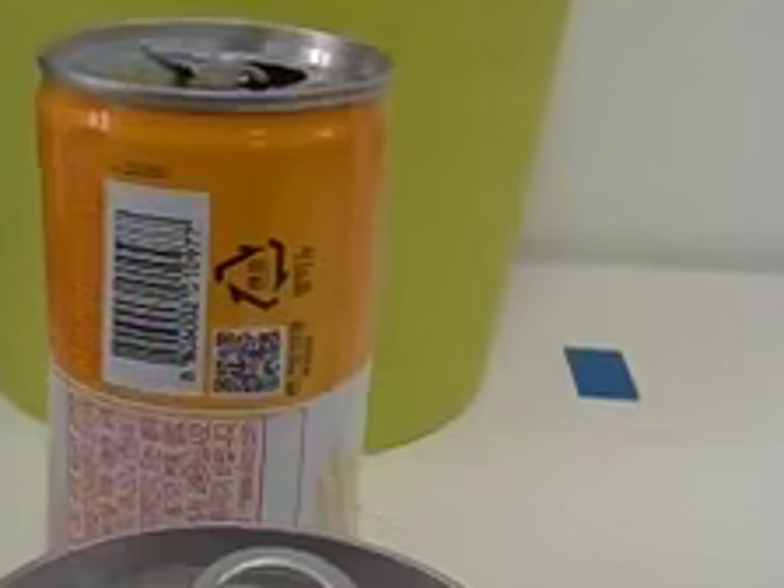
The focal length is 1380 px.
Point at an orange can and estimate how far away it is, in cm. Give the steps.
Location: (208, 239)
Edges: (47, 283), (376, 283)
Apparent size = 376 - 47 = 329 px
Physical size ~ 4.8 cm
Depth = focal length * physical size / apparent size = 1380 * 4.8 / 329 = 20.1 cm
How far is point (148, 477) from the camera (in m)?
0.202
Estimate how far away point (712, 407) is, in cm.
41.5
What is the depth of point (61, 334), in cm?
20.3
